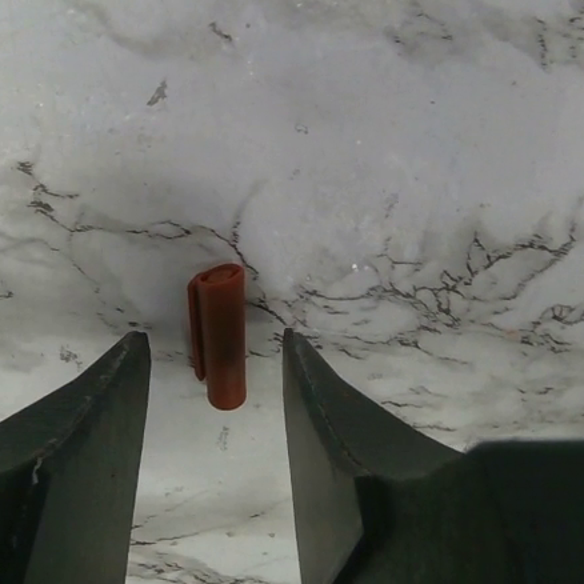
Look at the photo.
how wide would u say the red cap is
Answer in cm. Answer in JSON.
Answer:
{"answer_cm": 1.5}
